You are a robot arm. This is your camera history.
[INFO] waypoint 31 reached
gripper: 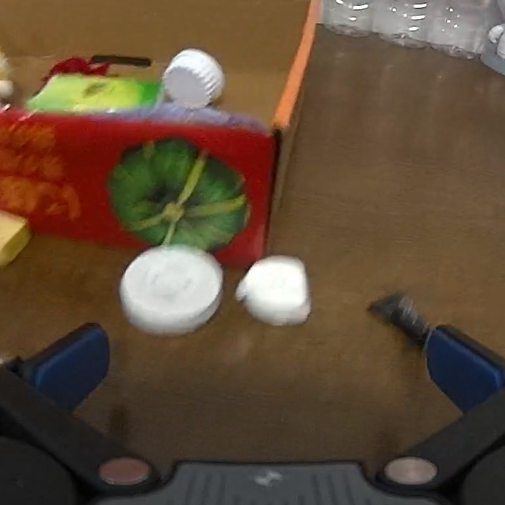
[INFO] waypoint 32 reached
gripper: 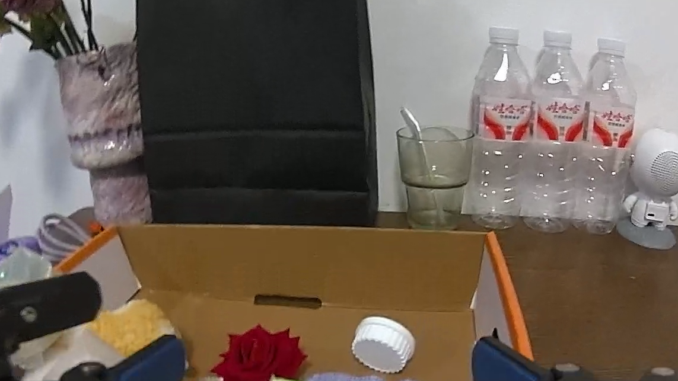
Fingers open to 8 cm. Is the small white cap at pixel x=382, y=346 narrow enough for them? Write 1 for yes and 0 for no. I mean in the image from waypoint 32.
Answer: 1
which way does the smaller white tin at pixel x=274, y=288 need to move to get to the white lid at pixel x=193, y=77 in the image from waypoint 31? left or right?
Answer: left
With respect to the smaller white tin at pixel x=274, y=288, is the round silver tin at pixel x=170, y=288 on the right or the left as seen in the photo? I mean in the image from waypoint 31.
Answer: left
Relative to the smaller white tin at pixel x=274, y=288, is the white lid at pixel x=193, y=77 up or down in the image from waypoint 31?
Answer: up
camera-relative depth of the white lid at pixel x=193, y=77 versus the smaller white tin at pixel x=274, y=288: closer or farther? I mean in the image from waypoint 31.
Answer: farther
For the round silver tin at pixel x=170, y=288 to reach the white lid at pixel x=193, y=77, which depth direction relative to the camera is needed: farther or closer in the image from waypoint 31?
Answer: farther
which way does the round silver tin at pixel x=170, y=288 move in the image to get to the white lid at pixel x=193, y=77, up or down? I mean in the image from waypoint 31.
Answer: up
